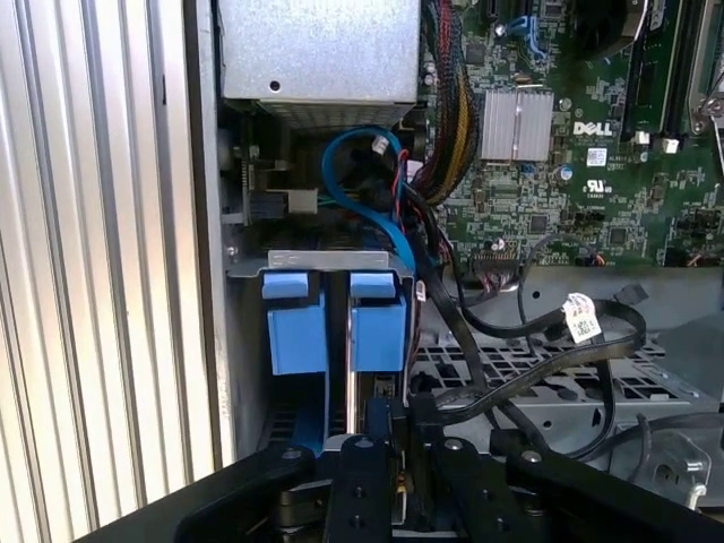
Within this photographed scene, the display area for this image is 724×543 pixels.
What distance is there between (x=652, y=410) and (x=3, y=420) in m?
0.450

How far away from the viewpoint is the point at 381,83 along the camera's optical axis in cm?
14.2

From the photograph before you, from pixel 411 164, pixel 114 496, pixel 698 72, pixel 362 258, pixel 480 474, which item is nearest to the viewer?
pixel 480 474

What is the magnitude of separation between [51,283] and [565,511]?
0.354 m

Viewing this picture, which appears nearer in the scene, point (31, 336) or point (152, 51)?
point (152, 51)

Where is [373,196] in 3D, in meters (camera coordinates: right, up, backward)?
(0.005, 0.041, -0.228)

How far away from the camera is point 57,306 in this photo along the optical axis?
0.324m

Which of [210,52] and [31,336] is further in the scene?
[31,336]

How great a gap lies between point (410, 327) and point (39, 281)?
0.291 m

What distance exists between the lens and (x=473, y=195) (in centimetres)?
29.6

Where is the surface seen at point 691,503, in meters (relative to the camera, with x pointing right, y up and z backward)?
(0.142, -0.098, -0.191)

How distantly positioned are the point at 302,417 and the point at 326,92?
0.192m

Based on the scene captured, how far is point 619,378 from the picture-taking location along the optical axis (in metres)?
0.279

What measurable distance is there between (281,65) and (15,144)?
0.863 feet

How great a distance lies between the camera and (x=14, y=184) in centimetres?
30.3

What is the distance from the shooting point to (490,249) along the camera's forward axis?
0.305 m

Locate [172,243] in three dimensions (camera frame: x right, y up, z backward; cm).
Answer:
(-13.7, 2.4, -32.0)

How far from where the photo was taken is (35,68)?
11.37 inches

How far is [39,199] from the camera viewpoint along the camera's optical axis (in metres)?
0.307

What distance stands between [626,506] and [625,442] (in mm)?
189

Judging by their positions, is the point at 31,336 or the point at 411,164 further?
the point at 31,336

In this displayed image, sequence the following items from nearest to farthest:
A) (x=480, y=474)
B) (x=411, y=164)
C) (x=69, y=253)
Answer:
(x=480, y=474) < (x=411, y=164) < (x=69, y=253)

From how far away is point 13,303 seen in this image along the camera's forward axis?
0.321 metres
